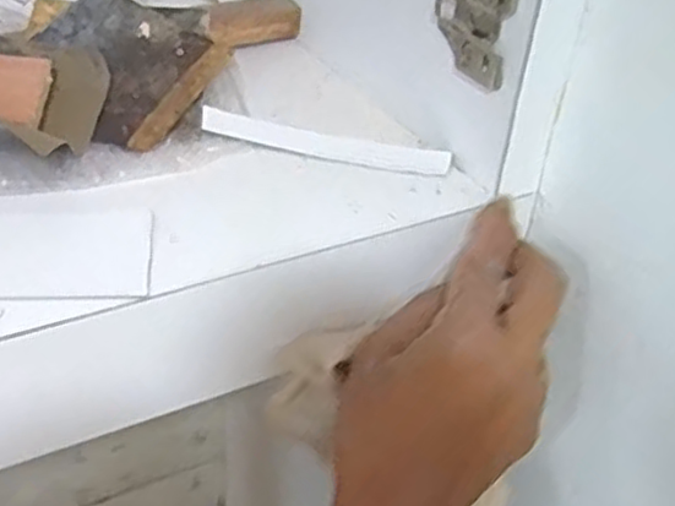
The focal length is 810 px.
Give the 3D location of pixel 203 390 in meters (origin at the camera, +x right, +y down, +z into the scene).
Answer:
(-0.059, 0.061, 0.359)

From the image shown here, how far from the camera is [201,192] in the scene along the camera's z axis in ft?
1.243

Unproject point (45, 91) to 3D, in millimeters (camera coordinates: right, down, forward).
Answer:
(-141, -79, 388)

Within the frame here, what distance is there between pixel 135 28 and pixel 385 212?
0.194 metres

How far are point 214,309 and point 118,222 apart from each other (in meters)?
0.061

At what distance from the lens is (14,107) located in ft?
1.216

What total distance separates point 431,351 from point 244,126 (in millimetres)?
166

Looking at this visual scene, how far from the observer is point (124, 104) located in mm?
417

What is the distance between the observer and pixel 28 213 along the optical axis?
1.158 ft

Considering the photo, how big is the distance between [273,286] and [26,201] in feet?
0.389

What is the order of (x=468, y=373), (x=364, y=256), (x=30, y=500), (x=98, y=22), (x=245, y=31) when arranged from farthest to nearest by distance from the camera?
(x=30, y=500) → (x=245, y=31) → (x=98, y=22) → (x=364, y=256) → (x=468, y=373)

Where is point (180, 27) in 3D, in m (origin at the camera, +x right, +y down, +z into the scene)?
(-0.092, -0.132, 0.470)

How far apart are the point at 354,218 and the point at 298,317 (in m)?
0.052

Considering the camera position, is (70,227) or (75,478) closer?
(70,227)

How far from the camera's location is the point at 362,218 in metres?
0.373

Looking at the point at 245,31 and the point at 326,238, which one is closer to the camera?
the point at 326,238

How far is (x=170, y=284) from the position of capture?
32.6 cm

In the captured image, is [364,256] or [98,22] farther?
[98,22]

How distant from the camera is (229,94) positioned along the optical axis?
1.480 ft

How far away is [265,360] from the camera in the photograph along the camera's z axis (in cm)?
37.2

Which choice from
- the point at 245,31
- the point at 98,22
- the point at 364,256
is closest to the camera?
the point at 364,256

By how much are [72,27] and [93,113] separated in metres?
0.076

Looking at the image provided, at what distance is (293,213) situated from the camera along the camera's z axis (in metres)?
0.372
